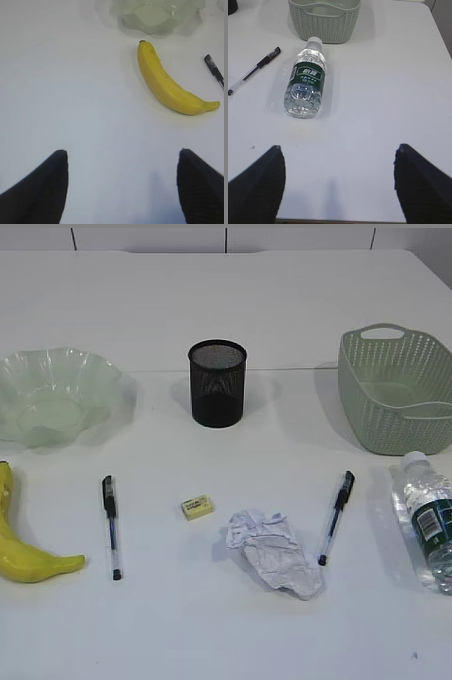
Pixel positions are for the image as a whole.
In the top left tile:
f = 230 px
(1) So how far away from us is the banana at <168, 83> in this picture (millimetres)?
Solution: 387
(2) Let me know the depth of the point at <185, 32>. (Unit: millimetres)
Solution: 524
(3) Distance of the banana at <168, 83> relative to the point at <182, 67> (millimetres)?
Solution: 97
(4) How far does the camera sit from the point at <145, 12> (millimetres)?
Solution: 561
(5) What distance separates the point at <20, 214> from the camera (millimetres)?
Solution: 69
(6) What distance separates the point at <62, 154> from the camera (millimetres)?
Solution: 111
(7) Checking: how far is the point at <63, 202> from my camera right now (millimetres)?
Solution: 113
